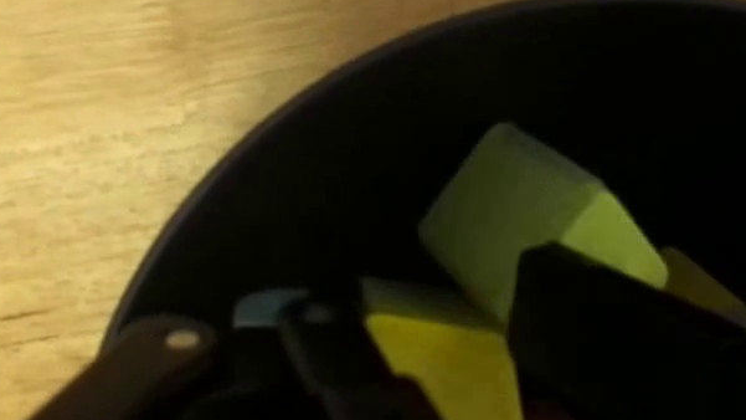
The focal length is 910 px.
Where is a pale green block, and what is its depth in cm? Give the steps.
Pixel: (524, 201)
Opposite edges: (479, 305), (602, 182)
Size in pixels = sqrt((602 - 479)^2 + (305 - 182)^2) = 174 px
Physical size ≈ 2.9 cm
Depth = focal length * physical size / size in pixels = 910 * 2.9 / 174 = 15.2 cm
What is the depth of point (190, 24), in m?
0.208
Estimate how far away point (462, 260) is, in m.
0.163
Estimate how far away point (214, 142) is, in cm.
20.8
